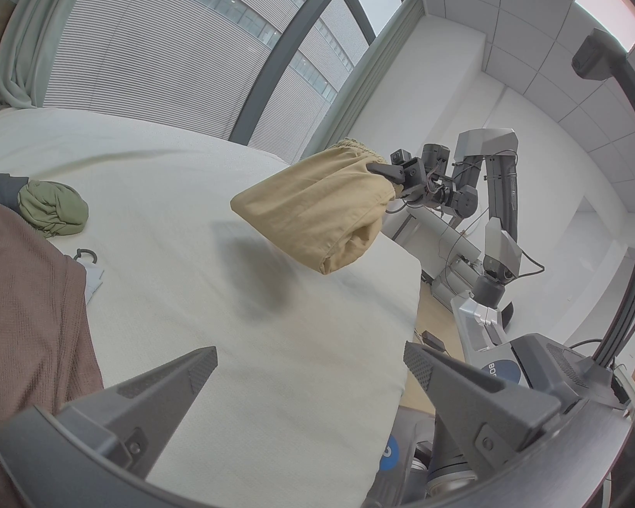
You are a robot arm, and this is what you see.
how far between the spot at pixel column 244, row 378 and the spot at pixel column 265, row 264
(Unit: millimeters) About 219 millimetres
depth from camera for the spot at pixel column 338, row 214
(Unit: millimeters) About 248 millimetres
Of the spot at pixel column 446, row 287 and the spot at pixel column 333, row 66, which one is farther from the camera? The spot at pixel column 446, row 287
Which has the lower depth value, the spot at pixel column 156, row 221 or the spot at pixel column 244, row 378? The spot at pixel column 244, row 378
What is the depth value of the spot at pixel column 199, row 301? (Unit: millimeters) About 235 millimetres
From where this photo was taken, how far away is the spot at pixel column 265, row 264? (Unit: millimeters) About 375 millimetres
